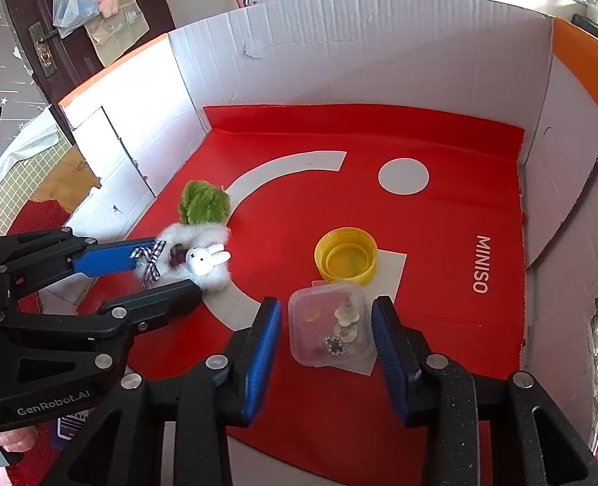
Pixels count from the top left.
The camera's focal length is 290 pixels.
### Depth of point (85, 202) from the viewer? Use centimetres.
16.7

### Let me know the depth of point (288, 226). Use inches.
6.6

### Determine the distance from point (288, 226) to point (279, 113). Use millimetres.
98

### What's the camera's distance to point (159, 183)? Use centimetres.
22.2

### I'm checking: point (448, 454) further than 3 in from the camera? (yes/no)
no

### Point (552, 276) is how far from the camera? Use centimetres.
9.3

